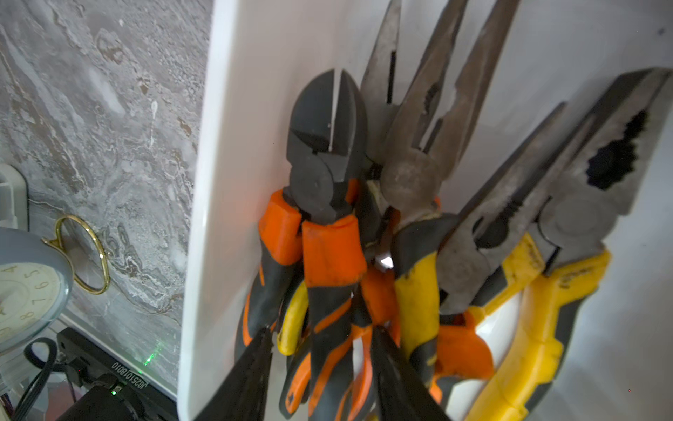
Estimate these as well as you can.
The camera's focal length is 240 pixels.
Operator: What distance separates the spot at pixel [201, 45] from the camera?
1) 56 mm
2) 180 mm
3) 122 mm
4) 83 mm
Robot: 3)
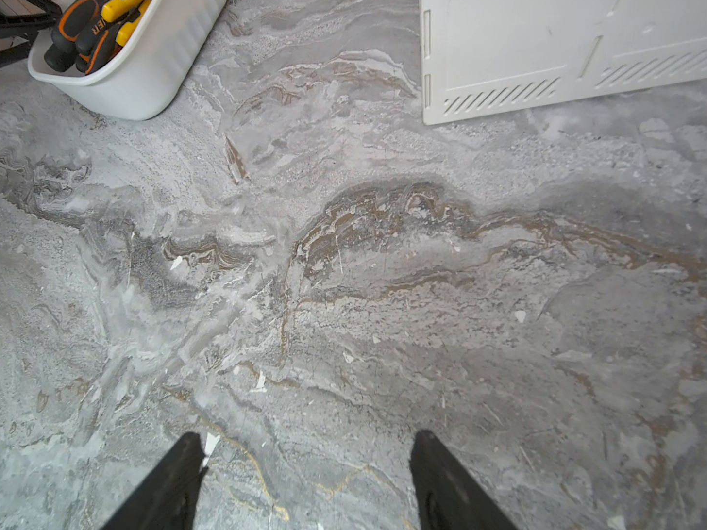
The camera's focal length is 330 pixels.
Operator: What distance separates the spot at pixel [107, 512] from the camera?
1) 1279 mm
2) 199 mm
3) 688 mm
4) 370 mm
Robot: 2)
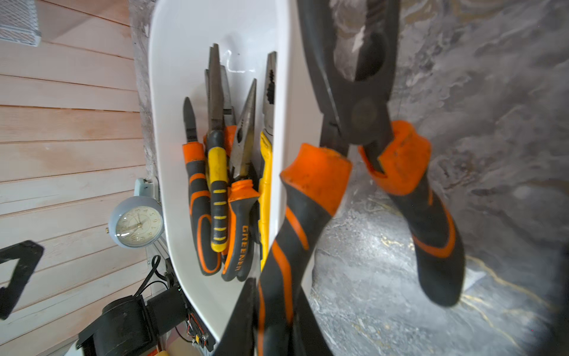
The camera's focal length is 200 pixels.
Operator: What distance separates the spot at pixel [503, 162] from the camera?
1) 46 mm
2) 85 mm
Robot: 2)
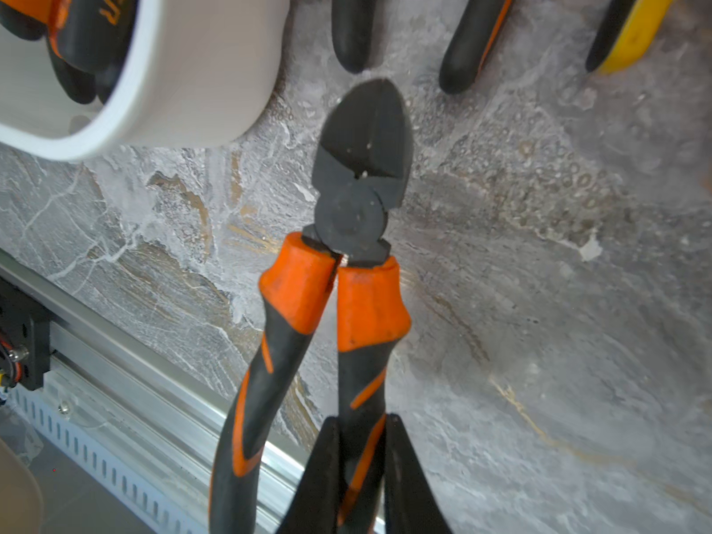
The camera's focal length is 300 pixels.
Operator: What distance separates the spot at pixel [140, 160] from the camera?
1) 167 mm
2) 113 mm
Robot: 1)
